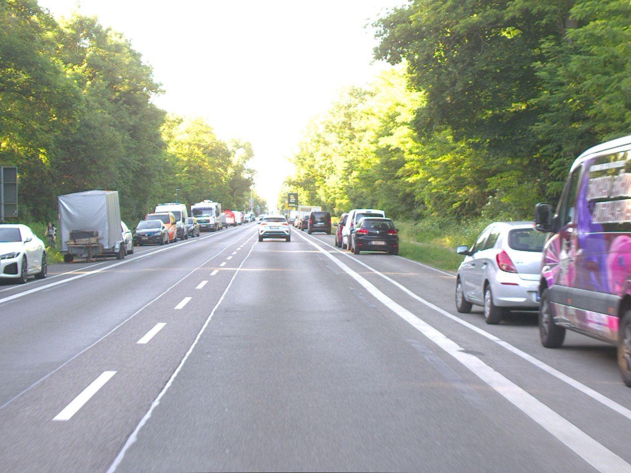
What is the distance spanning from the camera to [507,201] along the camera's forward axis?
67089mm

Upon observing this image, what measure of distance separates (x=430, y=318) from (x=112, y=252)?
96.3 ft

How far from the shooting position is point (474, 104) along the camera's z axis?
47318mm

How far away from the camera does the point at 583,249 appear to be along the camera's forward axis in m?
14.5

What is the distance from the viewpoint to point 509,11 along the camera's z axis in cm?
4442

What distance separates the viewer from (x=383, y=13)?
49.8m

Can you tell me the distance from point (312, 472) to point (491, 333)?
10.1 m

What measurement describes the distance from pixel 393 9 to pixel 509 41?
20.5ft

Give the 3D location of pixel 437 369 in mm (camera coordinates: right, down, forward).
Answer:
(1208, 1321, 13471)

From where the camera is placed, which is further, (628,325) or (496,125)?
(496,125)

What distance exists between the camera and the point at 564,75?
4232 centimetres

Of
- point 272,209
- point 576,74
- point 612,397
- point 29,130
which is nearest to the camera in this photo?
point 612,397

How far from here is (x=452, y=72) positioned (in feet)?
153

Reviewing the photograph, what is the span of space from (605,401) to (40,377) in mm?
5164

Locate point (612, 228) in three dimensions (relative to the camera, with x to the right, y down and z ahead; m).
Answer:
(2.92, -0.08, 13.35)

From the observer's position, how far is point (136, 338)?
1660cm

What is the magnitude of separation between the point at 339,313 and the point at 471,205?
5964cm

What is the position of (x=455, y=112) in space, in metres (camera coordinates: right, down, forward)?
(5.04, -4.42, 48.68)

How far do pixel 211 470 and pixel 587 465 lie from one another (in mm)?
2324

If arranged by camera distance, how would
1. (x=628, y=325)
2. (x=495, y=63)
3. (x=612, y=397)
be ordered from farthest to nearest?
1. (x=495, y=63)
2. (x=628, y=325)
3. (x=612, y=397)

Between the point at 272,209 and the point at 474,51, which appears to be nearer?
the point at 474,51

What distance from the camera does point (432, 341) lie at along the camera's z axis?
1666cm
